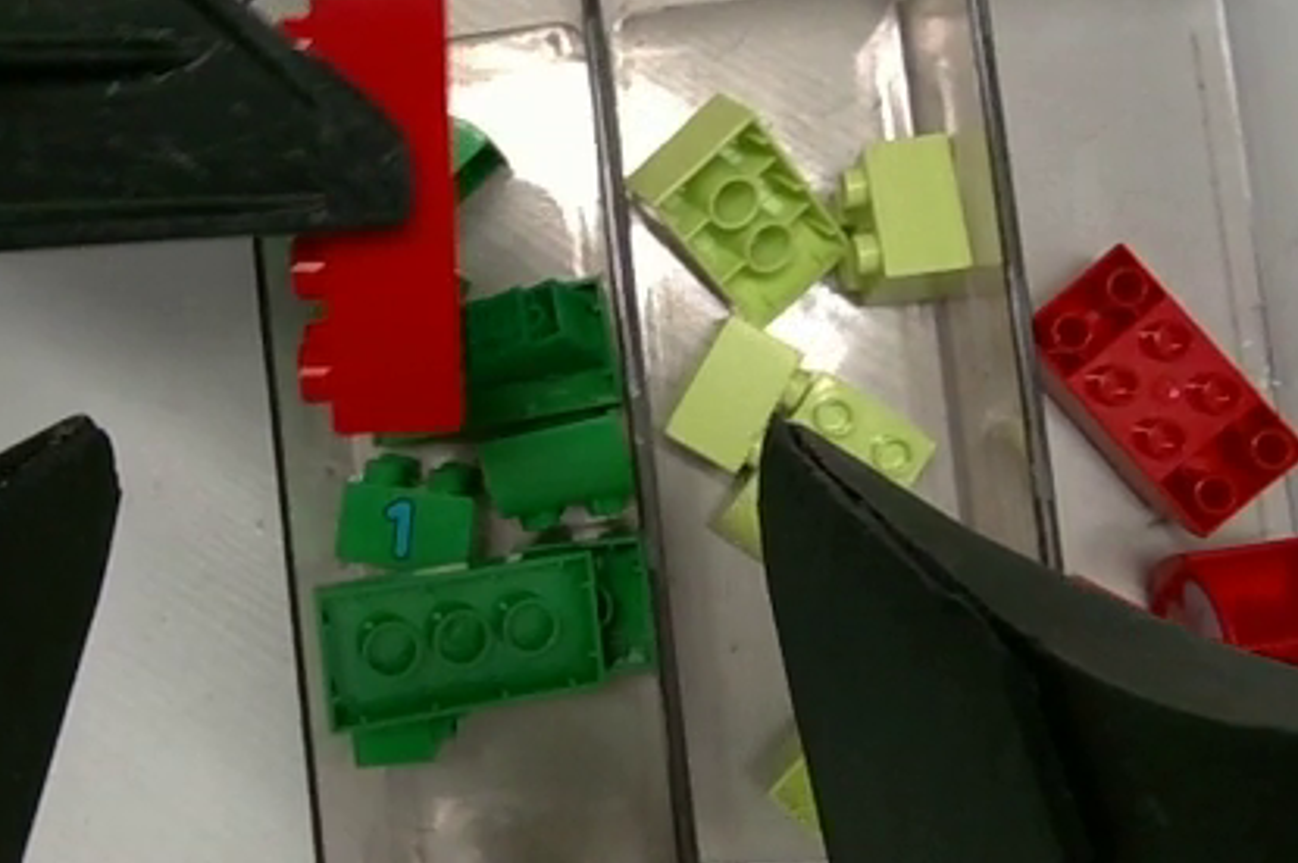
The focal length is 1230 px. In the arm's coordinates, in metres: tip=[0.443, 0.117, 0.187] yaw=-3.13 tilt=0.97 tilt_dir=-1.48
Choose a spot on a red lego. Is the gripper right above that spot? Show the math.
Red lego: pixel (1280, 598)
Spot straight below the gripper: (522, 429)
Error right in the image ≈ 0.163 m
Error up in the image ≈ -0.035 m
Image right, in the arm's axes = (cos(yaw), sin(yaw)) = (cos(-3.13), sin(-3.13)) = (-1.000, -0.012)
Image up, in the arm's axes = (-sin(yaw), cos(yaw)) = (0.012, -1.000)
Move = error right * image right + error up * image up = 0.163 * (-1.000, -0.012) + (-0.035) * (0.012, -1.000) = (-0.163, 0.033) m
New position = tip + move = (0.443, 0.117) + (-0.163, 0.033) = (0.280, 0.150) m
Length of the move = sqrt((-0.163)^2 + 0.033^2) = 0.166 m
Lined up (within 0.02 m)? 0.166 >= 0.02, so no
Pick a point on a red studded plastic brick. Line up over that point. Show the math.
Red studded plastic brick: pixel (1155, 395)
Spot straight below the gripper: (522, 429)
Error right in the image ≈ 0.144 m
Error up in the image ≈ 0.009 m
Image right, in the arm's axes = (cos(yaw), sin(yaw)) = (cos(-3.13), sin(-3.13)) = (-1.000, -0.012)
Image up, in the arm's axes = (-sin(yaw), cos(yaw)) = (0.012, -1.000)
Move = error right * image right + error up * image up = 0.144 * (-1.000, -0.012) + 0.009 * (0.012, -1.000) = (-0.144, -0.011) m
New position = tip + move = (0.443, 0.117) + (-0.144, -0.011) = (0.299, 0.106) m
Length of the move = sqrt((-0.144)^2 + (-0.011)^2) = 0.144 m
Lined up to begin with (within 0.02 m)? 0.144 >= 0.02, so no
